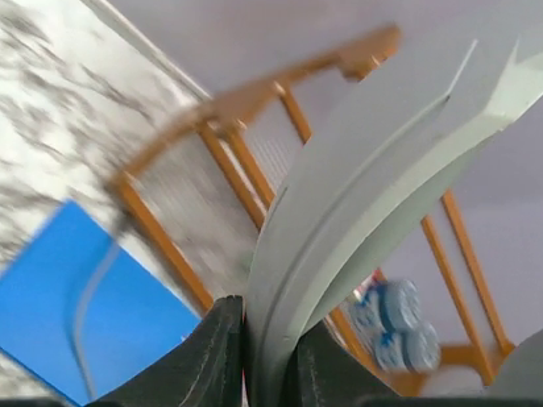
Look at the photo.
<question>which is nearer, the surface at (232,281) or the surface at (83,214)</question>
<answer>the surface at (83,214)</answer>
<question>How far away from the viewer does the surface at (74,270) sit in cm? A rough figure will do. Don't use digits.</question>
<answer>fifty-two centimetres</answer>
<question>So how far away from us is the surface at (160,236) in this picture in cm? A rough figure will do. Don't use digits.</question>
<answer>sixty centimetres</answer>
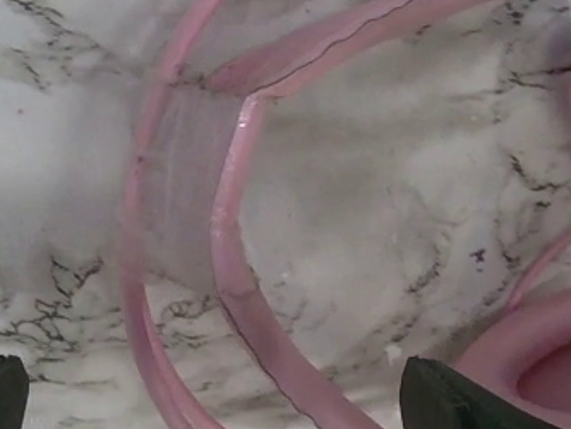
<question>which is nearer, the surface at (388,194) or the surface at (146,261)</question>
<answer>the surface at (146,261)</answer>
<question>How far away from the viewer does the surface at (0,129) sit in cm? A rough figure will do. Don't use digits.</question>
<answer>seventeen centimetres</answer>
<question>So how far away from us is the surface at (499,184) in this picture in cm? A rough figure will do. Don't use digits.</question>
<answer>twenty-four centimetres</answer>
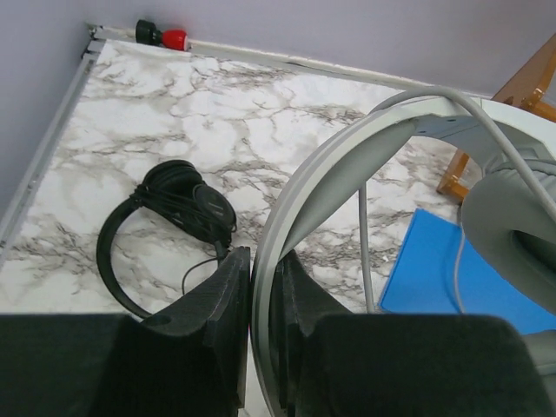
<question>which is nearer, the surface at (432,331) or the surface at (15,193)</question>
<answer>the surface at (432,331)</answer>
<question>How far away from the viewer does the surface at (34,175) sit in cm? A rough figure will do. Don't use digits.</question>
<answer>forty-five centimetres</answer>
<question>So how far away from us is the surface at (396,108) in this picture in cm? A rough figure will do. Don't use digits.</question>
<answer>thirteen centimetres</answer>
